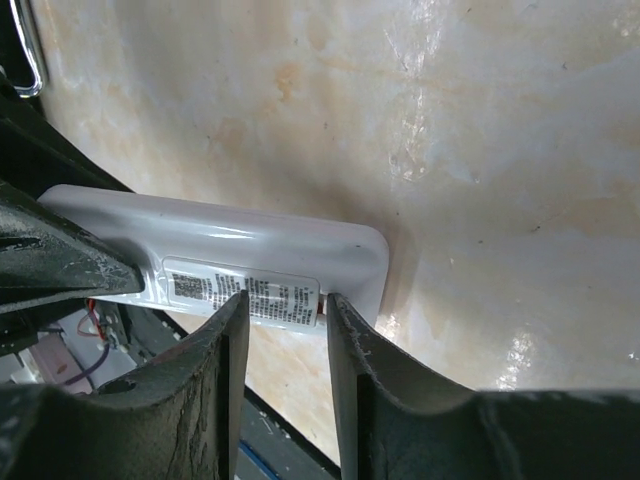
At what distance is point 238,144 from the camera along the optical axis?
193 millimetres

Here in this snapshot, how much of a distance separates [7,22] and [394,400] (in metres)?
0.401

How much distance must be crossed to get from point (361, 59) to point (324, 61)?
0.015m

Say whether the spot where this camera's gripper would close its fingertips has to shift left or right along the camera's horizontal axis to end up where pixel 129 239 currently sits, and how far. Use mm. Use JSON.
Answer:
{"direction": "left", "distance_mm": 56}

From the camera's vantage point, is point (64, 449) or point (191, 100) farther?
point (191, 100)

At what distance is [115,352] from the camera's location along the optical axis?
52.4cm

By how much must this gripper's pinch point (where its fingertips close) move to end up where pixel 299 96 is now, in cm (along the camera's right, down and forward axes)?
(0.4, -7.3, 0.8)

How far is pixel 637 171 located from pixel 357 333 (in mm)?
72

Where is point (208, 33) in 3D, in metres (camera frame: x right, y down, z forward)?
(-0.046, -0.086, 0.177)

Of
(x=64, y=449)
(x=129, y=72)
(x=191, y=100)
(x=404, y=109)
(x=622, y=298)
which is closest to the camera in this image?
(x=64, y=449)

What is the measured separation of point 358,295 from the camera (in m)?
0.148

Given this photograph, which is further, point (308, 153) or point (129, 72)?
point (129, 72)

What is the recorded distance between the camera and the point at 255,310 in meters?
0.155

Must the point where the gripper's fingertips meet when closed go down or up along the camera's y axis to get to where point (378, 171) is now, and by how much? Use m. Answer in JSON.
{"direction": "up", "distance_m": 0.044}

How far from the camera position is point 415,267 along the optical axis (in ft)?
0.498

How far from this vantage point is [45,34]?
29.8 centimetres

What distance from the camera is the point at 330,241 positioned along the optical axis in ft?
0.469

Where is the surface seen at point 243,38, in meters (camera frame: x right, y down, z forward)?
(-0.029, -0.077, 0.164)

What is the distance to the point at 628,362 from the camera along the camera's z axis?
0.115 m

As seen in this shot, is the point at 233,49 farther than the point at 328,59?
Yes

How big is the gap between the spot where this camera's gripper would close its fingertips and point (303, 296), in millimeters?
6

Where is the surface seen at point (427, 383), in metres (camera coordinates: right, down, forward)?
(0.019, 0.025, 0.076)

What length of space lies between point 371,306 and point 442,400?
0.087 metres

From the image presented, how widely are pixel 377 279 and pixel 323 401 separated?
0.114 m

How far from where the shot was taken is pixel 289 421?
0.270 meters

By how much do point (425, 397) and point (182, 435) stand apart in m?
0.039

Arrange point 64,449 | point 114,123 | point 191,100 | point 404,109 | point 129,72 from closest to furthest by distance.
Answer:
point 64,449
point 404,109
point 191,100
point 129,72
point 114,123
